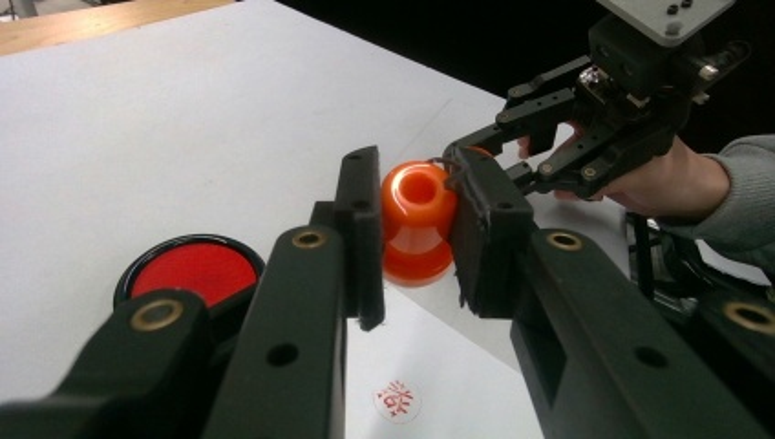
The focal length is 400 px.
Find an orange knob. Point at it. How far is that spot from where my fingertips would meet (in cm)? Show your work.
Where the fingertips would meet: at (405, 202), depth ≈ 10.8 cm
Orange knob: at (417, 202), depth ≈ 9.8 cm
Forward = object depth − fingertip depth = 9.8 − 10.8 = -1.0 cm
Right of the fingertips ≈ 0.3 cm
Down from the fingertips ≈ 0.0 cm
Straight-line distance = √(forward² + right² + down²) = √((-1.0)² + 0.3² + 0.0²) = 1.0 cm
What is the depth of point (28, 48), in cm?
34.3
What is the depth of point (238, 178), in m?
0.268
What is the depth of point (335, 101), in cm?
37.5
